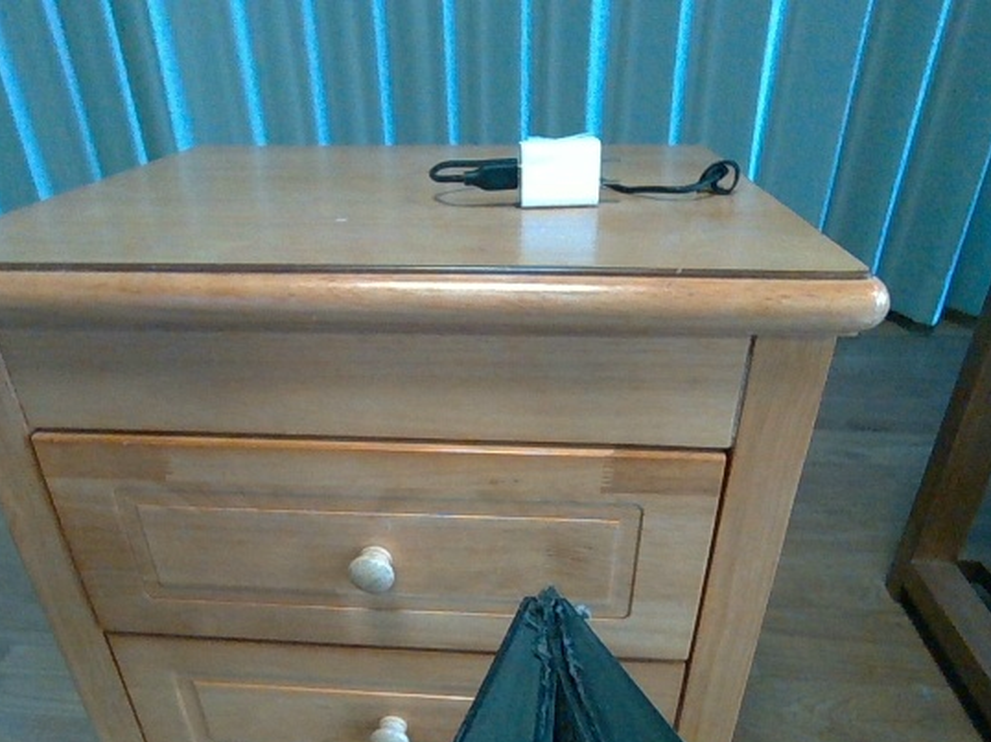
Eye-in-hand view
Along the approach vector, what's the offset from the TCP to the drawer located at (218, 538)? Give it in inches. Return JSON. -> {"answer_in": 10}
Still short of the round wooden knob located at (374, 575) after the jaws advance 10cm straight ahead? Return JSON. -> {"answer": true}
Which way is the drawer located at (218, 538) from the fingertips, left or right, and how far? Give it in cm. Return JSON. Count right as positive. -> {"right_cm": -15}
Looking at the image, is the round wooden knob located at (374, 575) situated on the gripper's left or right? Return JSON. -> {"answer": "left"}
